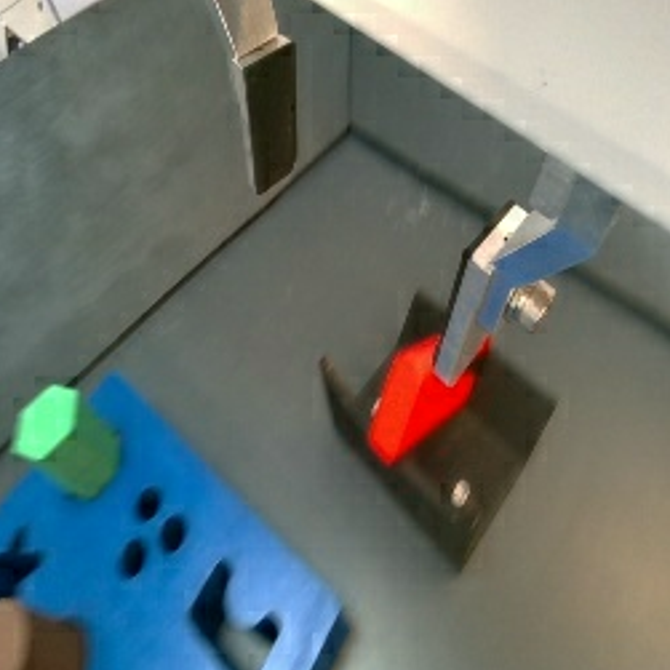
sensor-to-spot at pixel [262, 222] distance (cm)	46.2
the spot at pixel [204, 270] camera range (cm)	44.1
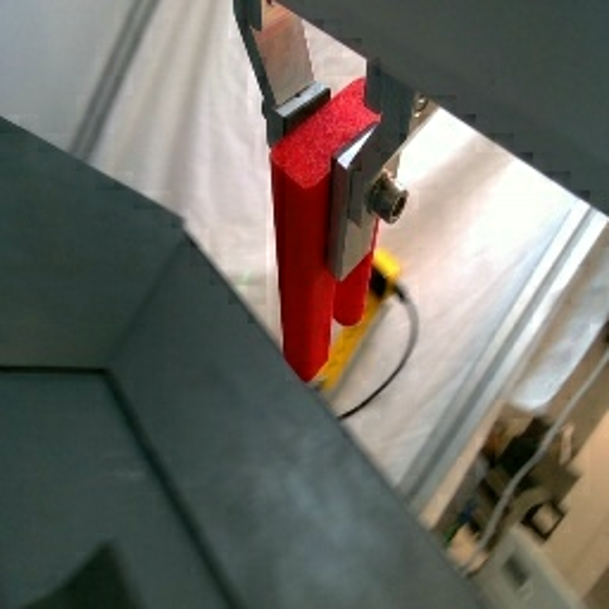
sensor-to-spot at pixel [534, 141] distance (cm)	5.7
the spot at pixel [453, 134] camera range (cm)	59.6
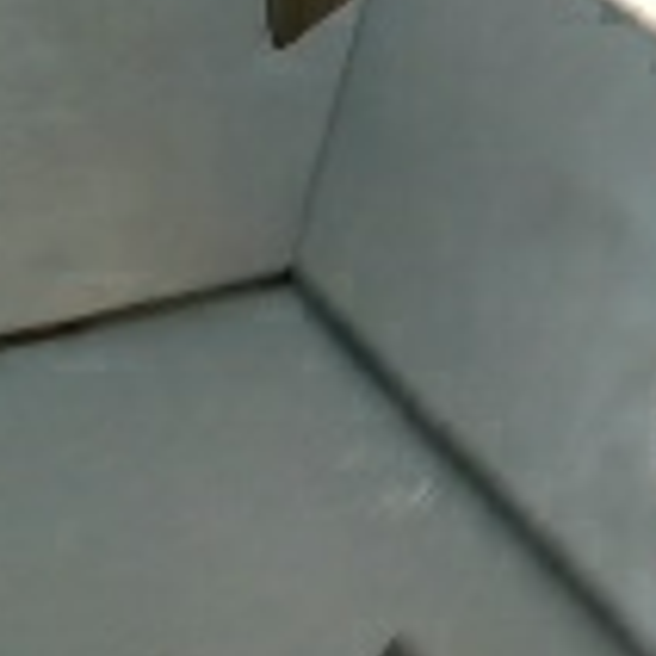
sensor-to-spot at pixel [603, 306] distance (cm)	45.3
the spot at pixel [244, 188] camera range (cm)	51.8
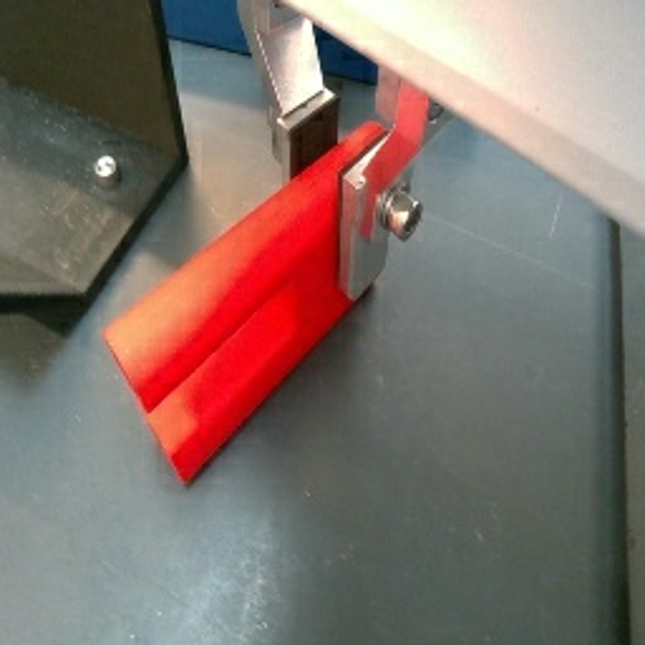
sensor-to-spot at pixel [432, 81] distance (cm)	7.1
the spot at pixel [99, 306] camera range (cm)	16.0
